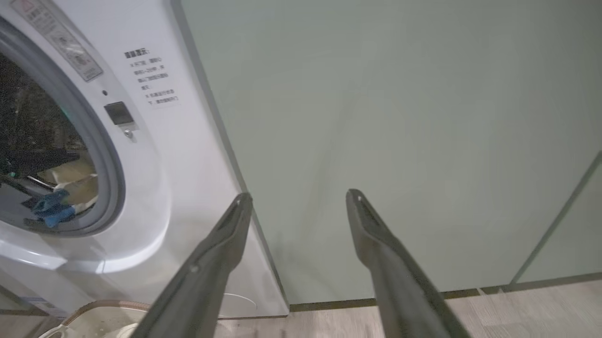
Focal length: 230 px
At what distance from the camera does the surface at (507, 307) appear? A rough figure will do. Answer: 0.44 meters
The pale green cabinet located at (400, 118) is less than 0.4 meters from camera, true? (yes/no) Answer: yes
